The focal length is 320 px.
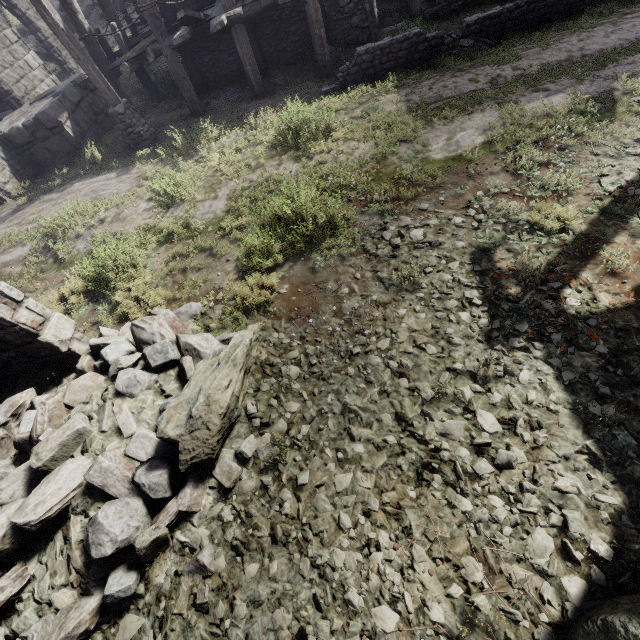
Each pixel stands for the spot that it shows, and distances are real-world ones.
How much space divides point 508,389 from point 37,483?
602 cm

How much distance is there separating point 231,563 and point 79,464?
2223 millimetres

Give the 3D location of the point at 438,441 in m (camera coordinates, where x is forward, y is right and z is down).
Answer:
(3.71, 1.37, 1.41)

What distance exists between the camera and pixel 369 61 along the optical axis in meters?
9.26

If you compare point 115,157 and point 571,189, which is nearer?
point 571,189

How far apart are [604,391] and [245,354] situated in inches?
166

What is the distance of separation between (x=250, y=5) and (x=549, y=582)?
539 inches

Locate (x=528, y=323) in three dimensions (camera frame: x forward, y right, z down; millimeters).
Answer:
(4207, 2741, 46)

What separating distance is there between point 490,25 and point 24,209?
14602 mm

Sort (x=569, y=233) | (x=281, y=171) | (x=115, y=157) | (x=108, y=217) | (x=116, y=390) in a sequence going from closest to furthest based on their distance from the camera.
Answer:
(x=116, y=390)
(x=569, y=233)
(x=281, y=171)
(x=108, y=217)
(x=115, y=157)

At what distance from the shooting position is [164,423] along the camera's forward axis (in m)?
3.58

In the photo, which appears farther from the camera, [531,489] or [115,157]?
[115,157]

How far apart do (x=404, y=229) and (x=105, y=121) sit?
45.2ft

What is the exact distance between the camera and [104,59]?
1021 centimetres

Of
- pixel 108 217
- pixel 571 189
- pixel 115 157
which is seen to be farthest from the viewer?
pixel 115 157

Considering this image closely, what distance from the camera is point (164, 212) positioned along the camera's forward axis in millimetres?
7785

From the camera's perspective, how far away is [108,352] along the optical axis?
4922 mm

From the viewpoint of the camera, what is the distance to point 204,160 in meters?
8.64

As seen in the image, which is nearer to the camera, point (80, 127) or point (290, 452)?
point (290, 452)

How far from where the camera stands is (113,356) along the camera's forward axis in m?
4.87

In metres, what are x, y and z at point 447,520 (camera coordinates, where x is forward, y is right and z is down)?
(3.29, 1.31, 2.06)

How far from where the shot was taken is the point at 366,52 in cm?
909

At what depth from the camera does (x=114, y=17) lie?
1114cm
